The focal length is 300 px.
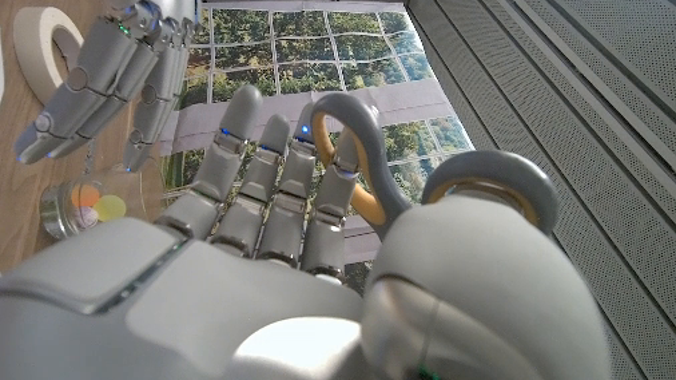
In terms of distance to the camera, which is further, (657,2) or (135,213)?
(657,2)

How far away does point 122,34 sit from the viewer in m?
0.17

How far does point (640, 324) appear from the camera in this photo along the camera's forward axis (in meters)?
1.17

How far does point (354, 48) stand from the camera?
1001mm

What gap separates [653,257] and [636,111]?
47.5 cm

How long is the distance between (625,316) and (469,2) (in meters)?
1.57

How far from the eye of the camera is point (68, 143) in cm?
18.4

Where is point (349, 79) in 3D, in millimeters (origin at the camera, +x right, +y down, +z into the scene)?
(32, -316, 922)

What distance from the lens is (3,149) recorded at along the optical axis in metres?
0.26

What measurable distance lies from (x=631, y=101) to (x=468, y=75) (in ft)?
2.70

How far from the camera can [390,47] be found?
101.7cm

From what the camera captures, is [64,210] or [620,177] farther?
[620,177]

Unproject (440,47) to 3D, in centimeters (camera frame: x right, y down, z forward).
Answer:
(67.0, -87.4, 201.5)

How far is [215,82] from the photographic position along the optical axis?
2.848 feet

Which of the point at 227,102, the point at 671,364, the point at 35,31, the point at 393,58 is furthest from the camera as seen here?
the point at 671,364

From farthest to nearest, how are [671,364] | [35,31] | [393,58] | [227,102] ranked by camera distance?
[671,364], [393,58], [227,102], [35,31]

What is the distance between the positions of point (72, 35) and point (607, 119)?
1.58 m

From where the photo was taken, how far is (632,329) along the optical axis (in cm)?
119.9

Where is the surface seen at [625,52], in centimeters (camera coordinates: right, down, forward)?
(100.7, -44.5, 110.7)

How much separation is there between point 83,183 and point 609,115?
1.58 m

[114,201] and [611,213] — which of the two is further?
[611,213]

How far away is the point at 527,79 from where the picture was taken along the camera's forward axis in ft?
4.81

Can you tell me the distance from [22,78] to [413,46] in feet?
3.27
